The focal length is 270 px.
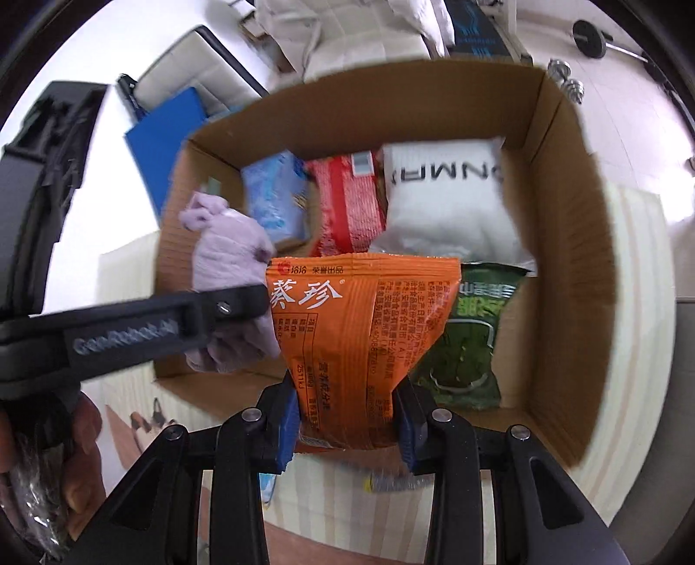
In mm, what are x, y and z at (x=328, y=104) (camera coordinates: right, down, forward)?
(-13, -151, 174)

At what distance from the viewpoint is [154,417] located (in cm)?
38.7

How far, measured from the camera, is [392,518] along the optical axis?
0.220 meters

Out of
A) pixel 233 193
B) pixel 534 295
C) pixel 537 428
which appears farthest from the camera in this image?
pixel 233 193

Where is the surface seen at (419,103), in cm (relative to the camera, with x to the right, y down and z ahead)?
(5.7, -14.7, 16.3)

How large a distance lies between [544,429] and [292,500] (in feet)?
0.986

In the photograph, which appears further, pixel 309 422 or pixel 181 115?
pixel 181 115

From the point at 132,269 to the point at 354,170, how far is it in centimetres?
50.1

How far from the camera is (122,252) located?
46.0 centimetres

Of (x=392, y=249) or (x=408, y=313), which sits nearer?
(x=408, y=313)

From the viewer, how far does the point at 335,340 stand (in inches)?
3.40

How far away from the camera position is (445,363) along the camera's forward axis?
16.2cm

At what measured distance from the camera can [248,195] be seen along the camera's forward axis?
245 millimetres

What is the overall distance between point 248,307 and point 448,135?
0.699ft

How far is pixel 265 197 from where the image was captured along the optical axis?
231 millimetres

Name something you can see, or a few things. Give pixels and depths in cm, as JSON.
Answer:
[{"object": "orange snack bag", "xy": [360, 343], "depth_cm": 8.5}]

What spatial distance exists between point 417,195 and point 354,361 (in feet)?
0.420

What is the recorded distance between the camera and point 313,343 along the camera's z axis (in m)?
0.088
